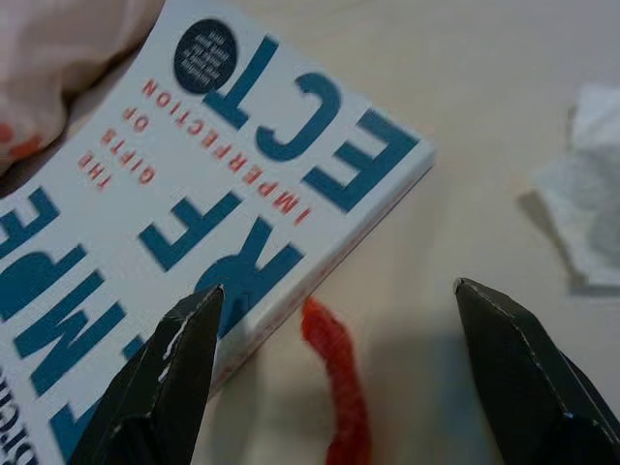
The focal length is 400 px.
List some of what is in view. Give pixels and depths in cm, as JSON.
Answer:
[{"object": "small red strip", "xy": [339, 387], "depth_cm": 11.0}]

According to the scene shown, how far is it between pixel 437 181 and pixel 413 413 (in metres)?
0.074

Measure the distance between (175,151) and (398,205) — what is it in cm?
8.9

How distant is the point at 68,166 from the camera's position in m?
0.172

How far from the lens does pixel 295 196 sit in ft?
0.438

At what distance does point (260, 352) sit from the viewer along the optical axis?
126mm

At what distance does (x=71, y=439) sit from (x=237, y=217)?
8.3cm

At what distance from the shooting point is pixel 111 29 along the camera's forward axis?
271 mm

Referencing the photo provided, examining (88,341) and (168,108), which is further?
(168,108)

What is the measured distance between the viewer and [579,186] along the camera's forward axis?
0.376 feet

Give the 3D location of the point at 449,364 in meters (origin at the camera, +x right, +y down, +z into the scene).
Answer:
(0.036, 0.035, 0.105)

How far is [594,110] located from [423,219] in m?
0.062

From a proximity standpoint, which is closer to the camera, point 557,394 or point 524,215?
point 557,394

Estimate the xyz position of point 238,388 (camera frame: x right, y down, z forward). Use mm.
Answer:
(-23, 49, 122)

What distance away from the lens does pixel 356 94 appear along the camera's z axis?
0.140 m

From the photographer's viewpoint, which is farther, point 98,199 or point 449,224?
point 98,199

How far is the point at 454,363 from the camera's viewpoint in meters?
0.104

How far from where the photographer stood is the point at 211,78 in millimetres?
160
